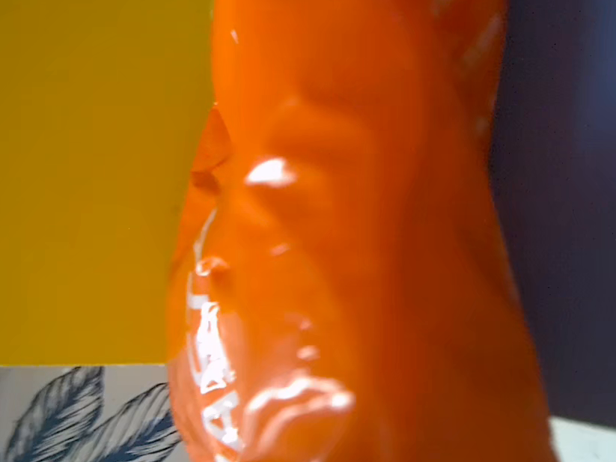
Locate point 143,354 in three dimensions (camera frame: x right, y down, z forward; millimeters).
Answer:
(-55, 40, 197)

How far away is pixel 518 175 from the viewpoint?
95mm

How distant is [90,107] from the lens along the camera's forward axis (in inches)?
7.87

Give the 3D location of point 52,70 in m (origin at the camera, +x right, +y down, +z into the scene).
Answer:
(-0.088, -0.055, 0.197)

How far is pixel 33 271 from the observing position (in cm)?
18.9

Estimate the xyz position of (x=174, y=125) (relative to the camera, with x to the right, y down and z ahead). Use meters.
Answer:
(-0.050, -0.040, 0.209)

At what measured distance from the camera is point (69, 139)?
0.645 feet

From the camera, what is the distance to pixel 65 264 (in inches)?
7.57

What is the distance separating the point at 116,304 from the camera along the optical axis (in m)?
0.196

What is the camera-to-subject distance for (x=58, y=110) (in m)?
0.196

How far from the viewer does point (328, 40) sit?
0.066 meters

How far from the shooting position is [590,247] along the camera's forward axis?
0.256 feet
